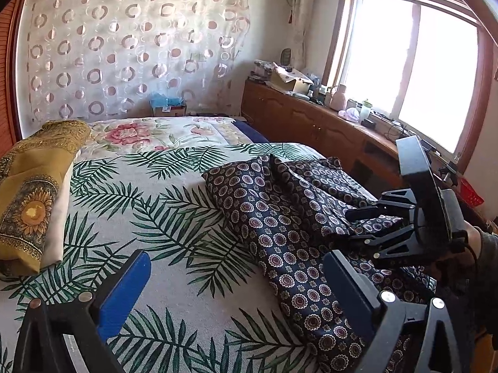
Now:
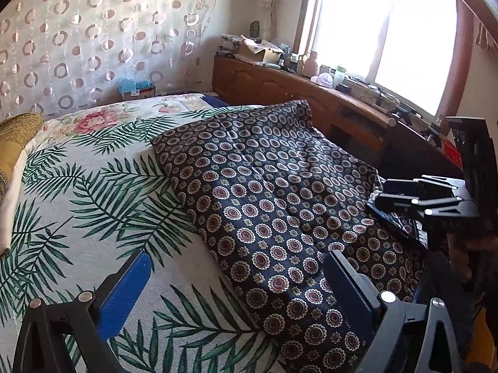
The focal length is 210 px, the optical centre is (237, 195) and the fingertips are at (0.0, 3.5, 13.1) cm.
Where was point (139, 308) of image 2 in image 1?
[211, 327]
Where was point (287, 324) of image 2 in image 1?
[337, 342]
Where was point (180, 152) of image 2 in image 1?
[239, 186]
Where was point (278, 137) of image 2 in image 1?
[319, 191]
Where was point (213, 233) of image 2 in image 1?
[275, 267]
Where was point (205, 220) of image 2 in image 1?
[267, 255]
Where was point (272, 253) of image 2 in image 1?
[322, 286]
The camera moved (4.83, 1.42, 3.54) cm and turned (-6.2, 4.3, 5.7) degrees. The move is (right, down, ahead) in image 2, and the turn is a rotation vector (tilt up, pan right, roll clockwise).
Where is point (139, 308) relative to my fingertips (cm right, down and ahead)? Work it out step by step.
Match in image 1: (211, 327)
Lens distortion: too large to triangulate
Depth by eye ≈ 12.3 cm
Right of the camera ≈ -7.0 cm
Down from the camera ≈ 8.1 cm
From the fingertips = (right, down, depth) - fingertips = (-7.0, 8.1, 12.3) - (0.0, 3.5, 13.1) = (-7.0, 4.6, -0.8) cm
Between the fingers? no
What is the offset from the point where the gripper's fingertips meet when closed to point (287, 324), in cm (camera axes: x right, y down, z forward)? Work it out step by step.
Match in image 1: (337, 342)
Lens distortion: too large to triangulate
Depth by eye ≈ 12.0 cm
Right of the camera ≈ 3.4 cm
Down from the camera ≈ 8.8 cm
From the fingertips = (right, down, depth) - fingertips = (3.4, 8.8, 12.0) - (0.0, 3.5, 13.1) = (3.4, 5.3, -1.1) cm
Between the fingers? no
